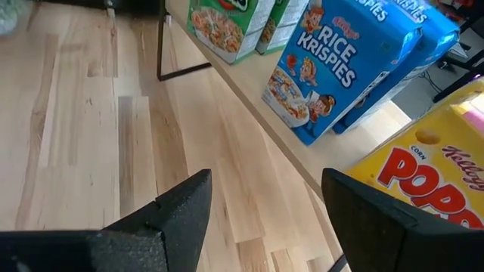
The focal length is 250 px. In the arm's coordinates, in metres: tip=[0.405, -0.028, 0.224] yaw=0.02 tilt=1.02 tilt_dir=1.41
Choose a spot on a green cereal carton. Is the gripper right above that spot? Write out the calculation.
Green cereal carton: pixel (228, 22)
Spot straight below the gripper: (200, 264)
Gap right in the picture ≈ -0.020 m (measured in the arm's xy plane; from this camera angle, the point appears right of the landing spot)
Gap up in the picture ≈ 0.186 m
Picture right, in the arm's axes = (cos(yaw), sin(yaw)) = (cos(0.02), sin(0.02)) = (1.000, 0.020)
Picture up, in the arm's axes = (-sin(yaw), cos(yaw)) = (-0.020, 1.000)
Move = gap right * picture right + gap up * picture up = -0.020 * (1.000, 0.020) + 0.186 * (-0.020, 1.000) = (-0.024, 0.186) m
Target = tip + move = (0.405, -0.028) + (-0.024, 0.186) = (0.381, 0.158) m
Length of the move = sqrt((-0.024)^2 + 0.186^2) = 0.188 m
Lined up (within 0.02 m)? 0.188 >= 0.02, so no
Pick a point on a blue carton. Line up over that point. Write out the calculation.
Blue carton: pixel (355, 38)
Spot straight below the gripper: (200, 264)
Gap right in the picture ≈ 0.060 m
Gap up in the picture ≈ 0.105 m
Picture right, in the arm's axes = (cos(yaw), sin(yaw)) = (cos(0.02), sin(0.02)) = (1.000, 0.020)
Picture up, in the arm's axes = (-sin(yaw), cos(yaw)) = (-0.020, 1.000)
Move = gap right * picture right + gap up * picture up = 0.060 * (1.000, 0.020) + 0.105 * (-0.020, 1.000) = (0.058, 0.106) m
Target = tip + move = (0.405, -0.028) + (0.058, 0.106) = (0.463, 0.078) m
Length of the move = sqrt(0.058^2 + 0.106^2) = 0.121 m
Lined up already (within 0.02 m)? 0.121 >= 0.02, so no
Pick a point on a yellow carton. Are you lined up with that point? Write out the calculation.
Yellow carton: pixel (424, 167)
Spot straight below the gripper: (200, 264)
Gap right in the picture ≈ 0.102 m
Gap up in the picture ≈ 0.024 m
Picture right, in the arm's axes = (cos(yaw), sin(yaw)) = (cos(0.02), sin(0.02)) = (1.000, 0.020)
Picture up, in the arm's axes = (-sin(yaw), cos(yaw)) = (-0.020, 1.000)
Move = gap right * picture right + gap up * picture up = 0.102 * (1.000, 0.020) + 0.024 * (-0.020, 1.000) = (0.102, 0.026) m
Target = tip + move = (0.405, -0.028) + (0.102, 0.026) = (0.507, -0.002) m
Length of the move = sqrt(0.102^2 + 0.026^2) = 0.105 m
Lined up (within 0.02 m)? 0.105 >= 0.02, so no
